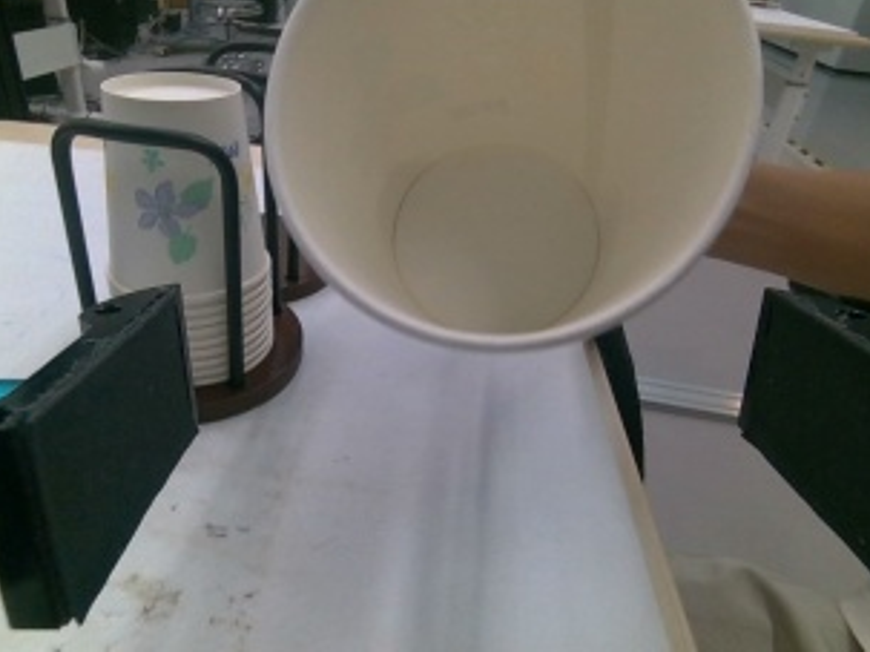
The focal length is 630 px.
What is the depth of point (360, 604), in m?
0.21
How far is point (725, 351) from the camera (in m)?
1.44
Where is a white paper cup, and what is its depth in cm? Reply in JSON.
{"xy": [515, 101], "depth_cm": 13.7}
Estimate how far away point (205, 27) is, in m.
3.67
